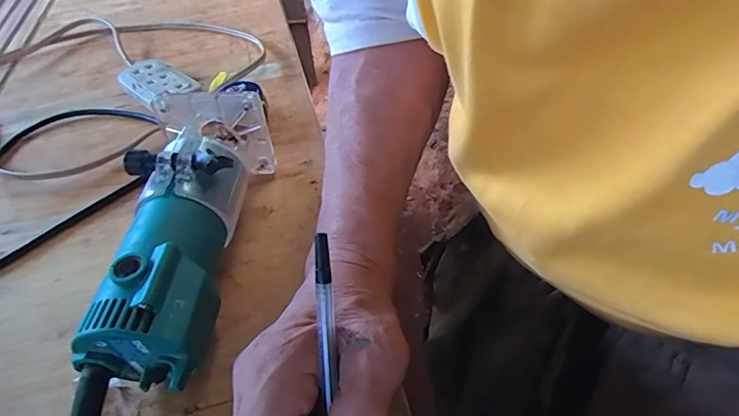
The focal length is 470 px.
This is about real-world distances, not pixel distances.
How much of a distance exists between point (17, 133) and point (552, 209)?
0.581 m

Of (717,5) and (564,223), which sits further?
(564,223)

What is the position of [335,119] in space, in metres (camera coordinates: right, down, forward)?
(-0.024, -0.062, 0.334)

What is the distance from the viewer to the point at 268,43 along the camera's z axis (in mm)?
635

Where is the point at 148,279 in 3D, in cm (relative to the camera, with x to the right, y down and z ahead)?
(-12.8, 4.2, 27.4)

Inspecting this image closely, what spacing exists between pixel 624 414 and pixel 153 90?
59.4 cm

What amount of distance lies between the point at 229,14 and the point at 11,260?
47.7 cm

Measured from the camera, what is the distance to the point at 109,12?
0.778 meters

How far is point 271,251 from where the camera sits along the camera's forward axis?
379mm

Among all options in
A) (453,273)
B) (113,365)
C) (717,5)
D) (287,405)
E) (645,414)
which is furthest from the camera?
(453,273)

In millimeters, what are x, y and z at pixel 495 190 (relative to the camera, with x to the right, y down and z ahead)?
(68, -9, 257)

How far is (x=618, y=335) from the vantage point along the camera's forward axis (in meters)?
0.402

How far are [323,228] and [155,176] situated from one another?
13.0cm

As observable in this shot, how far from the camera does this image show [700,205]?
0.176 metres

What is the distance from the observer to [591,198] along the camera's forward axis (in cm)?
20.3

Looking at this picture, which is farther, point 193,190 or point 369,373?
point 193,190

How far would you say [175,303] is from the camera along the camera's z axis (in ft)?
0.915

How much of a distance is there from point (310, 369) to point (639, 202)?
16.1 cm

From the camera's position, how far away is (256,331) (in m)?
0.331

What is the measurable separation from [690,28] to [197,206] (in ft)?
0.971

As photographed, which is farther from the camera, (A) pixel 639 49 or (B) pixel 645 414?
(B) pixel 645 414

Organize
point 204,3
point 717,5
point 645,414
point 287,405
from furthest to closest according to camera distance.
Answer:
point 204,3, point 645,414, point 287,405, point 717,5

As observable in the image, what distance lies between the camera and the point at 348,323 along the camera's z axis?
24.8 cm
